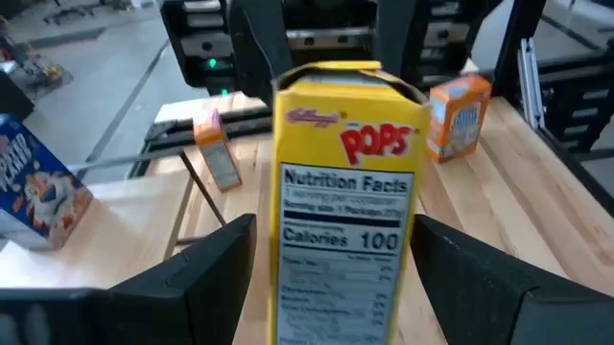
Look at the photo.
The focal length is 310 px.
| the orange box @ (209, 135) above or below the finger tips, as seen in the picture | above |
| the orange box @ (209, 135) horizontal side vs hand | left |
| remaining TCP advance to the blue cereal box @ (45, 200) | 18.6 cm |
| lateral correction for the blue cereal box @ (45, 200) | left |
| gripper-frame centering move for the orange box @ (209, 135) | 16.3 cm left; 4.9 cm down |
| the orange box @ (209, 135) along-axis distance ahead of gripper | 36.8 cm |
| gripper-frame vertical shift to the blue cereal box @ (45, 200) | 7.5 cm down |
